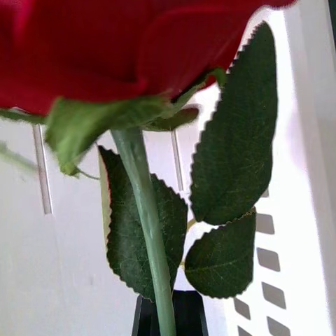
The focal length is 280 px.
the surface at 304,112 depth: 0.156 meters
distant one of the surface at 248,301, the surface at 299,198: the surface at 248,301
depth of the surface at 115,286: 0.214 meters
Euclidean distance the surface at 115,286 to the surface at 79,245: 0.043 meters
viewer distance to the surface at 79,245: 0.206 meters
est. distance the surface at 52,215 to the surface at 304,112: 0.181 meters
